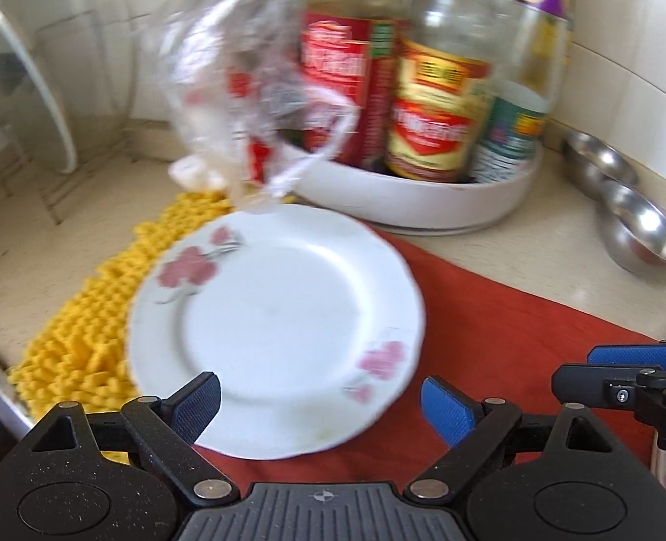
Q: Distance of the red cloth located at 495,317 from the lens?
A: 24.4 centimeters
Q: Distance of the spot at 465,9 from the lens?
A: 16.8 centimeters
Q: Distance of the yellow mat located at 83,341 from the lens?
A: 19.4 centimeters
Q: Distance of the plate located at 274,327 from the lens?
A: 21.4 centimeters
Q: Distance of the spot at 65,271 from the lens?
A: 25.6 centimeters
Q: Distance of the spot at 277,26 from the lens?
A: 18.7 centimeters
Q: Estimate, in the real 3D scene, the distance from the plate located at 274,327 to the spot at 336,465.
A: 8.7 centimeters
